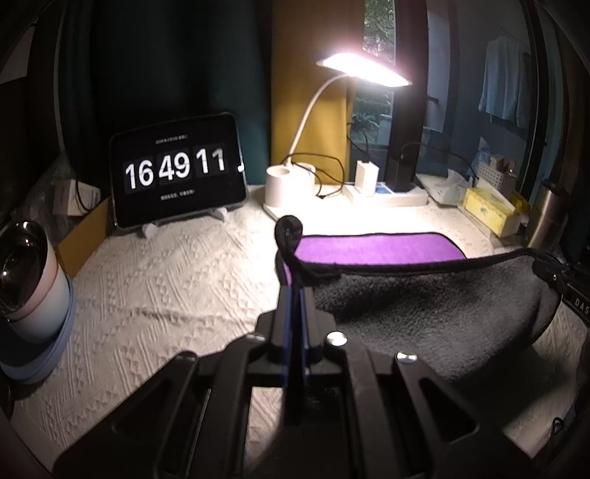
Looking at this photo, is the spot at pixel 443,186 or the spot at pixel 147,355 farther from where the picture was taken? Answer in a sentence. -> The more distant is the spot at pixel 443,186.
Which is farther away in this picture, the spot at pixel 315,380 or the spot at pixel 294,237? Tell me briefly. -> The spot at pixel 294,237, by depth.
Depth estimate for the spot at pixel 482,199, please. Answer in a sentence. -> The depth is 13.1 inches.
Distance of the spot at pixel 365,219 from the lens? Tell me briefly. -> About 15.1 inches from the camera.
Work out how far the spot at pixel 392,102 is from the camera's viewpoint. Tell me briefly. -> Estimated at 20.1 inches.
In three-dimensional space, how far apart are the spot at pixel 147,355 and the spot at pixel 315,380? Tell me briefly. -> 7.6 inches
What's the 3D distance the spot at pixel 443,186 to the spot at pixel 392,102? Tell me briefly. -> 10.9 inches or so.
